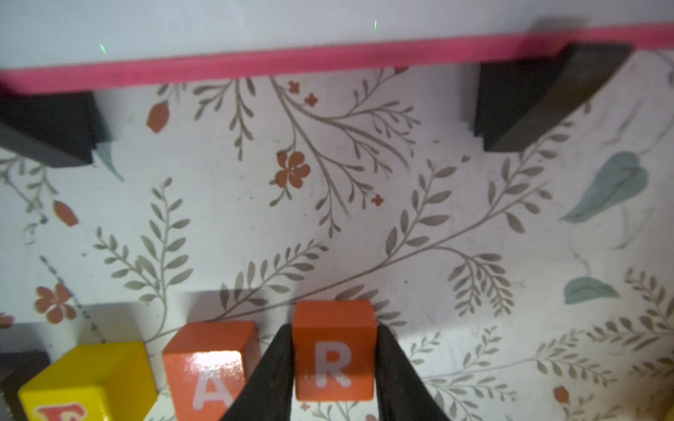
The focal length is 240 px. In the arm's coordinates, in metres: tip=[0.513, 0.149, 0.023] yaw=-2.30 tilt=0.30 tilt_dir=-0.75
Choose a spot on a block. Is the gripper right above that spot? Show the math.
Block: pixel (333, 326)
Going straight down, the gripper lands at: (335, 342)
Offset right in the picture ≈ -0.001 m
Offset up in the picture ≈ 0.014 m
Picture right, in the arm's axes = (cos(yaw), sin(yaw)) = (cos(-2.30), sin(-2.30)) = (-0.666, -0.746)
Picture up, in the arm's axes = (-sin(yaw), cos(yaw)) = (0.746, -0.666)
Move = offset right × picture right + offset up × picture up = -0.001 × (-0.666, -0.746) + 0.014 × (0.746, -0.666) = (0.011, -0.009) m
Target = tip + move = (0.513, 0.149) + (0.011, -0.009) = (0.524, 0.140) m
Distance to move = √(0.011² + (-0.009)²) = 0.014 m
Lined up (within 0.02 m)? 0.014 < 0.02, so yes
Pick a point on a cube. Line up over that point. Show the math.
Cube: pixel (211, 353)
Going straight down, the gripper lands at: (335, 342)
Offset right in the picture ≈ -0.044 m
Offset up in the picture ≈ 0.004 m
Picture right, in the arm's axes = (cos(yaw), sin(yaw)) = (cos(-2.30), sin(-2.30)) = (-0.666, -0.746)
Picture up, in the arm's axes = (-sin(yaw), cos(yaw)) = (0.746, -0.666)
Move = offset right × picture right + offset up × picture up = -0.044 × (-0.666, -0.746) + 0.004 × (0.746, -0.666) = (0.032, 0.030) m
Target = tip + move = (0.513, 0.149) + (0.032, 0.030) = (0.545, 0.179) m
Distance to move = √(0.032² + 0.030²) = 0.044 m
Lined up to begin with (within 0.02 m)? 0.044 ≥ 0.02, so no
